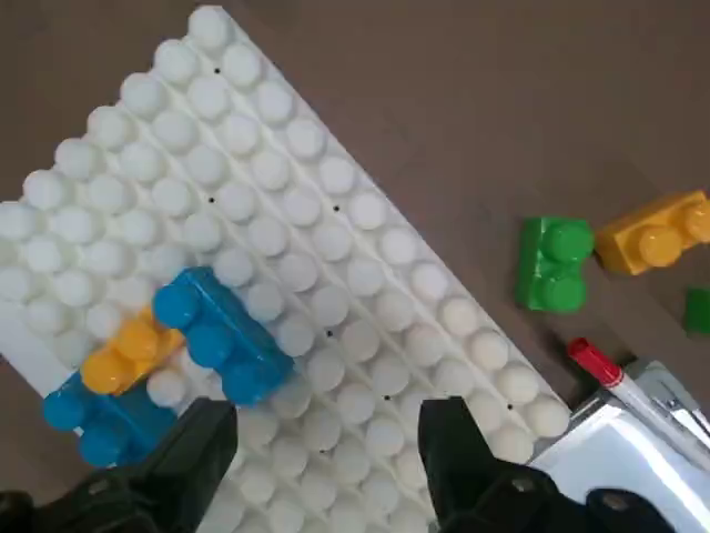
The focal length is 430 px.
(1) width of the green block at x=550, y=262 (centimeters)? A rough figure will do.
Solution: About 4 cm.
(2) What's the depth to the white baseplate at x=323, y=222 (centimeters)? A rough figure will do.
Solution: About 29 cm.
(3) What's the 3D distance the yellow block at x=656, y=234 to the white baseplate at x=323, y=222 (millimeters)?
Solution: About 210 mm.
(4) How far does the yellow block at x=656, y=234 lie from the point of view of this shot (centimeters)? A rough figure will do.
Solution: About 26 cm.
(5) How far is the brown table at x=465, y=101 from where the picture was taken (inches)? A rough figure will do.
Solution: About 12 in.
